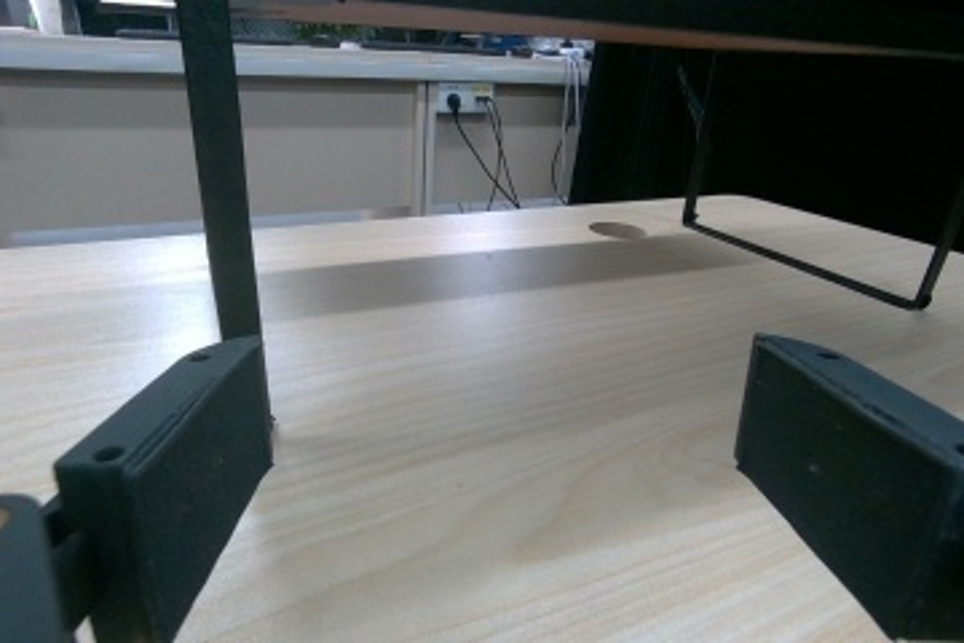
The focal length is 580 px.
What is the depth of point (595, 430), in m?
0.226
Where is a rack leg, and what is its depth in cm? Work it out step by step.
Pixel: (218, 172)
Edge pixels: (197, 170), (245, 165)
Size in the image = √((245 − 197)² + (170 − 165)²) = 48 px
Actual size ≈ 1.4 cm
Depth = focal length × actual size / size in the image = 580 × 1.4 / 48 = 16.9 cm
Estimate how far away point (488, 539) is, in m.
0.172
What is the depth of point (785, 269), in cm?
41.5
